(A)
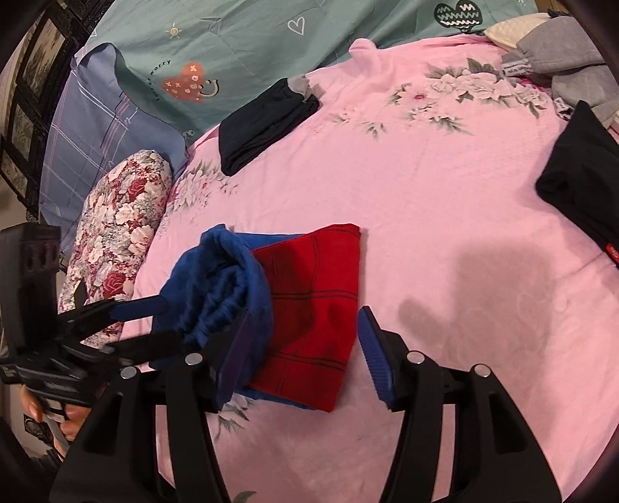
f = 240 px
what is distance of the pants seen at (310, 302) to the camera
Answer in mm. 193 millimetres.
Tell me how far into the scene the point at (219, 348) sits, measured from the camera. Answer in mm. 82 millimetres.
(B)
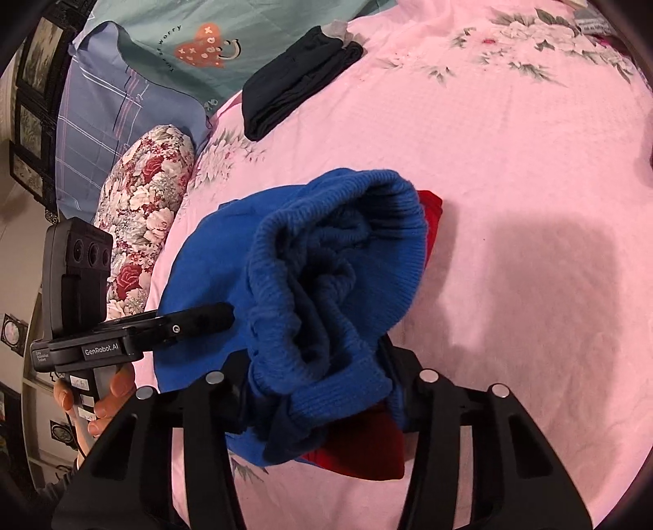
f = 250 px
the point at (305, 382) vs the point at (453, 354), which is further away The point at (453, 354).
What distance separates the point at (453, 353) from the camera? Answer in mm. 104 millimetres.
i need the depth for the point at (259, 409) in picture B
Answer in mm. 76 millimetres.
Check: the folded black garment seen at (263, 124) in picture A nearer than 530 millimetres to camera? Yes.
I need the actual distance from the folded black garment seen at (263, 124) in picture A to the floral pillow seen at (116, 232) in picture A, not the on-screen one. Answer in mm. 464 millimetres.
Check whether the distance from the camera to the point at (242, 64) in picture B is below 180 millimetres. No.
